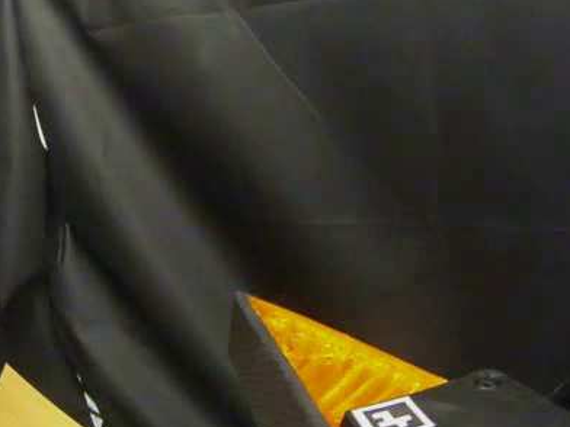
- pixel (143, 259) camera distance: 0.79 metres
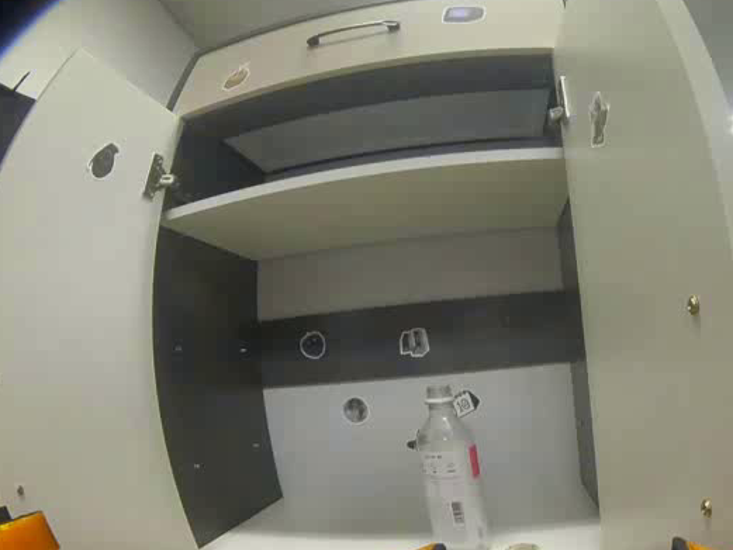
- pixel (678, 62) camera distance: 0.14 metres
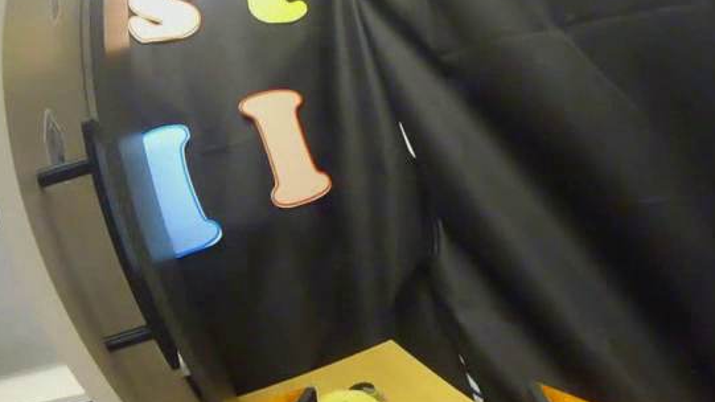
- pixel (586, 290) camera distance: 0.70 metres
